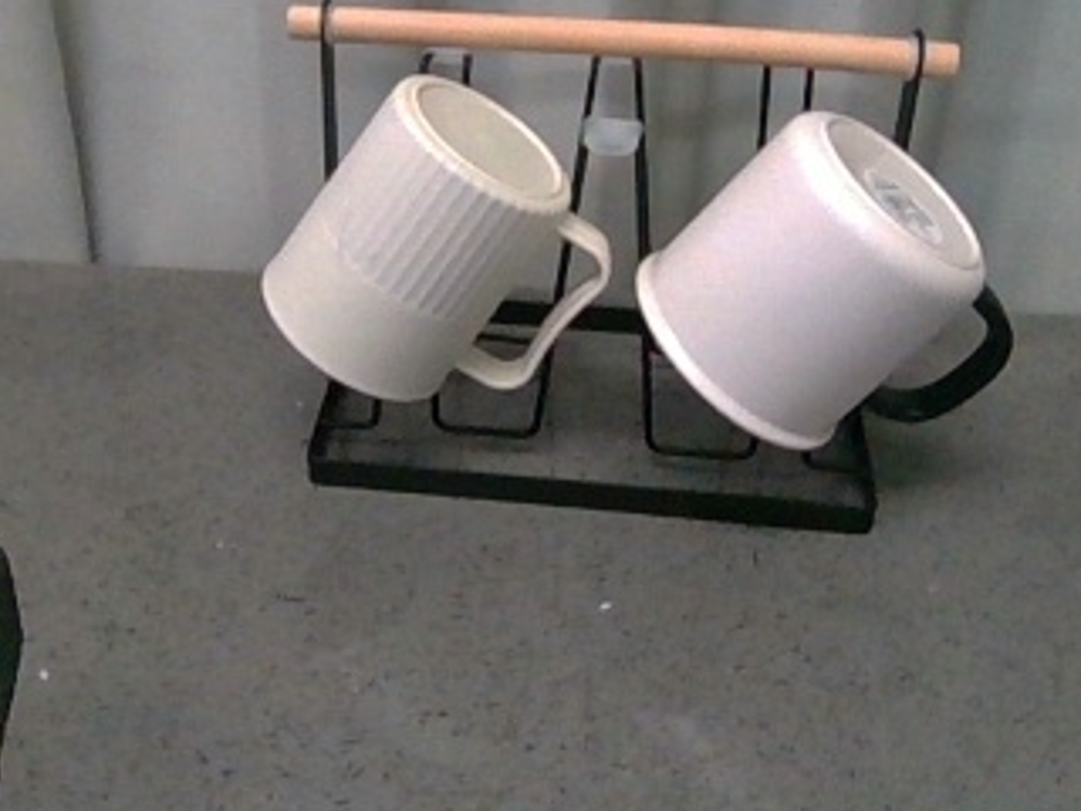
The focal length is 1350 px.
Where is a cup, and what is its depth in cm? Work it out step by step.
Pixel: (427, 228)
Edge pixels: (350, 387), (536, 138)
Apparent span = sqrt((536 - 350)**2 + (387 - 138)**2) = 311 px
Actual span ~ 11.5 cm
Distance = focal length * actual span / apparent span = 1350 * 11.5 / 311 = 49.9 cm
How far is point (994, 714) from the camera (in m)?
0.443
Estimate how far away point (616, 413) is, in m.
0.581
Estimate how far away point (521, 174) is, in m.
0.487
